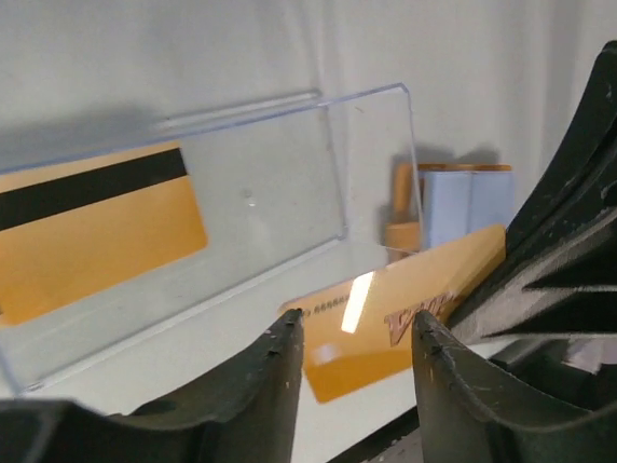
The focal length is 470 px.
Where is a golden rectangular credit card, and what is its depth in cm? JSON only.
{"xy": [52, 231], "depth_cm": 17.6}
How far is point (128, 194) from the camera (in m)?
0.194
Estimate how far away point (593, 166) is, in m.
0.168
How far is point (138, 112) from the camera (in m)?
0.202
